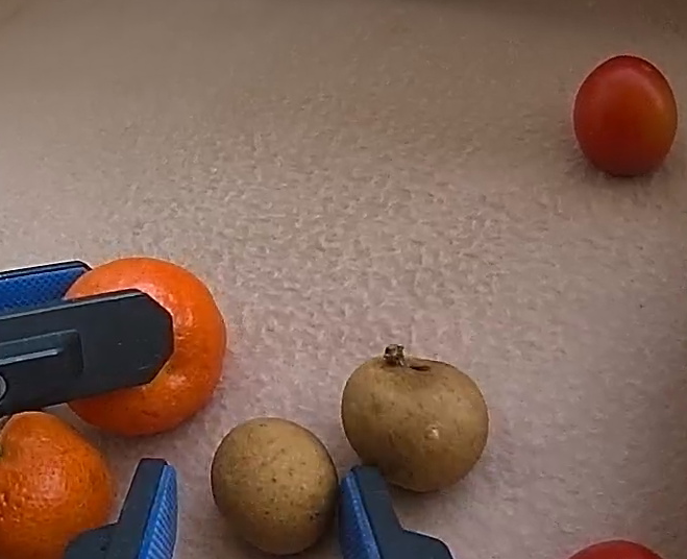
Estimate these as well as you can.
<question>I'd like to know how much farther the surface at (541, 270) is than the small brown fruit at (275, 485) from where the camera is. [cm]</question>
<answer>approx. 4.1 centimetres</answer>
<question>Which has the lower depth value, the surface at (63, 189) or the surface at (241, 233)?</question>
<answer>the surface at (241, 233)</answer>
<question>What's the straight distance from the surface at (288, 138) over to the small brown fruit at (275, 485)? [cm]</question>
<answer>approx. 11.9 centimetres</answer>
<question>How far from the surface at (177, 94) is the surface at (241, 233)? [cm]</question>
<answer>approx. 8.0 centimetres</answer>
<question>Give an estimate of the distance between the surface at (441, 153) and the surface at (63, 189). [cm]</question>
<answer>approx. 12.8 centimetres</answer>
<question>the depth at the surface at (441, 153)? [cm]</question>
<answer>approx. 18.4 centimetres</answer>
